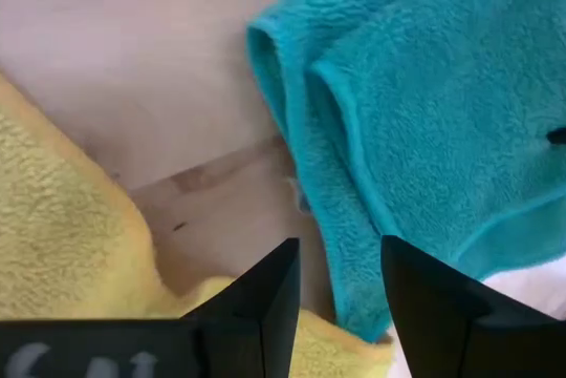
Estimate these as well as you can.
[request] For someone facing the lens head-on, which arm, left or right, would have to reach across their body to touch the yellow towel located at (61, 252)?
[reply] left
[request] Turned upside down by a half turn, would the image show the teal towel located at (420, 89) in its left half?
[reply] yes
[request] Between the teal towel located at (420, 89) and the image centre, which has the smaller pixel x-coordinate, the object or the centre?
[reply] the centre
